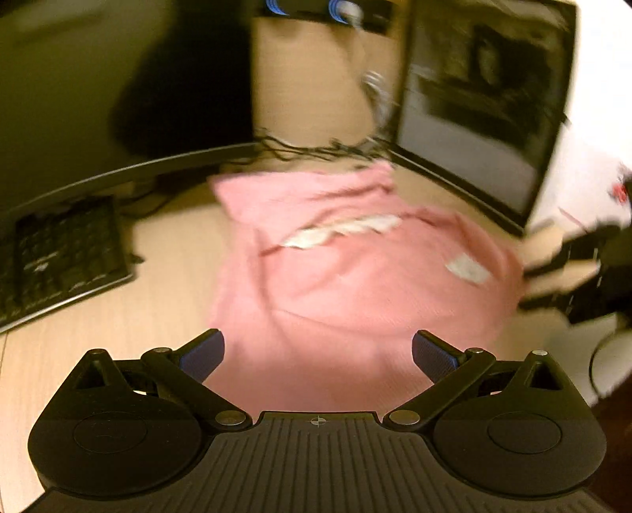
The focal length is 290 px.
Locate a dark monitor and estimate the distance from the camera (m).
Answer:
(486, 107), 0.415 m

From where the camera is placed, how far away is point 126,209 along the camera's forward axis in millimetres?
402

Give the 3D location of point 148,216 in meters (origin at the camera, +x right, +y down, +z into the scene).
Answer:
(-0.254, -0.071, 0.399)

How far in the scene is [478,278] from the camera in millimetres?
343

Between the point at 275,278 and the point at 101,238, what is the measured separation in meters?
0.226

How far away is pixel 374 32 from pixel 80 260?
2.244 feet

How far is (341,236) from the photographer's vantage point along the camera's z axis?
362 millimetres

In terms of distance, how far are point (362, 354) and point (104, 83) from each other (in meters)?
0.397

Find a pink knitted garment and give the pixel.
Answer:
(347, 276)

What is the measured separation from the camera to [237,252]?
34.4 centimetres

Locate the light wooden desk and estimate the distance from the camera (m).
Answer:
[170, 276], 0.315 m

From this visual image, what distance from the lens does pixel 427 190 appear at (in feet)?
1.857

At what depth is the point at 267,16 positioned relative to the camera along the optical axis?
0.402 meters

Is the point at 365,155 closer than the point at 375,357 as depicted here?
No

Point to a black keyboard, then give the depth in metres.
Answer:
(59,257), 0.265 metres

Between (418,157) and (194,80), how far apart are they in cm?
48.1

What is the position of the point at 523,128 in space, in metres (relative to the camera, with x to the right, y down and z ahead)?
(0.340, -0.219, 0.362)

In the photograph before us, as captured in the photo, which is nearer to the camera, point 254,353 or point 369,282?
point 254,353

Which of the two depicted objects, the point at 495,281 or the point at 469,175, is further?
the point at 469,175

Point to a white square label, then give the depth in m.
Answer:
[468,270], 0.352 m

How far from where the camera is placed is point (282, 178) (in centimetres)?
40.6

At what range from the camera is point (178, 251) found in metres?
0.349
